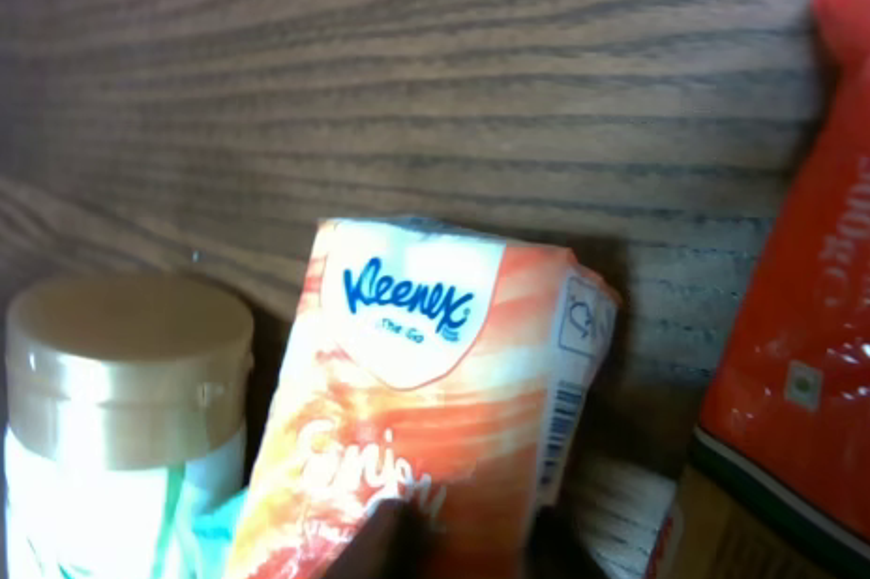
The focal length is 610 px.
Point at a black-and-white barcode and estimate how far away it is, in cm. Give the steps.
Position in the image: (570, 392)
Opposite edges: (551, 480), (572, 385)
Span in pixels = sqrt((572 - 551)**2 + (480 - 385)**2) = 97 px
True span ~ 1.4 cm
Depth = focal length * true span / span in pixels = 610 * 1.4 / 97 = 8.8 cm
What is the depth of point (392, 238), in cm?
9.3
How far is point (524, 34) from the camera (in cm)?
11.3
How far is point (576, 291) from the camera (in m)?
0.09
